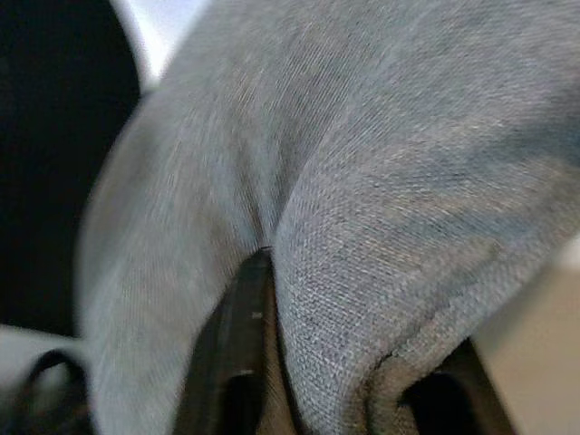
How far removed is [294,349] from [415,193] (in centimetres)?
3.6

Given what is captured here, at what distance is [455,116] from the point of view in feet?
0.222

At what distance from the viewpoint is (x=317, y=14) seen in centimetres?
9.9

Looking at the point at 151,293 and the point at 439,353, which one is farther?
the point at 151,293

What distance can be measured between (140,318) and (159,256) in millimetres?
19

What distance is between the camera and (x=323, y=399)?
6.1 centimetres

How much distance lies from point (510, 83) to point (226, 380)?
0.072 metres

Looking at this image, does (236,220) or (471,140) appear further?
(236,220)

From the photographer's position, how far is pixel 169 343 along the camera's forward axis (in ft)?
0.329

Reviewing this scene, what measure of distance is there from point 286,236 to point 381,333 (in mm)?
30

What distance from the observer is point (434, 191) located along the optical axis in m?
0.065

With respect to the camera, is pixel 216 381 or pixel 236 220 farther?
pixel 236 220

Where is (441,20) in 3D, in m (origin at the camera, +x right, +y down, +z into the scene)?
(0.032, -0.040, 0.077)

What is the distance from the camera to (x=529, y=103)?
63mm

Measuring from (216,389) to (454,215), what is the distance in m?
0.050

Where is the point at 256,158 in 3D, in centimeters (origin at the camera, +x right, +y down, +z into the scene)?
(-0.9, -1.5, 10.3)

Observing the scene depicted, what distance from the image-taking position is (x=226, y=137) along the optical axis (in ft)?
0.353

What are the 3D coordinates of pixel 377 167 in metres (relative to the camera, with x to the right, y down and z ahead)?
(0.017, -0.009, 0.071)

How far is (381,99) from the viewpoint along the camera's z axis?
3.08 inches

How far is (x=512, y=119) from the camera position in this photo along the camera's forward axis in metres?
0.064

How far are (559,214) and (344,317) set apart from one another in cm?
4.0
